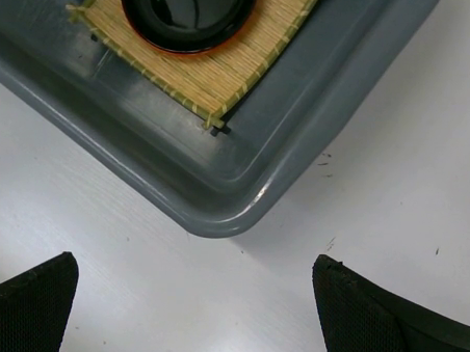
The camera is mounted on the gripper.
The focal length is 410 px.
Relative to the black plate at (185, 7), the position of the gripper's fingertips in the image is lower.
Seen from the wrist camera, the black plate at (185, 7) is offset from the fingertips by 1in to the left.
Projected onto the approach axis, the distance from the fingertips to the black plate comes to 15in.
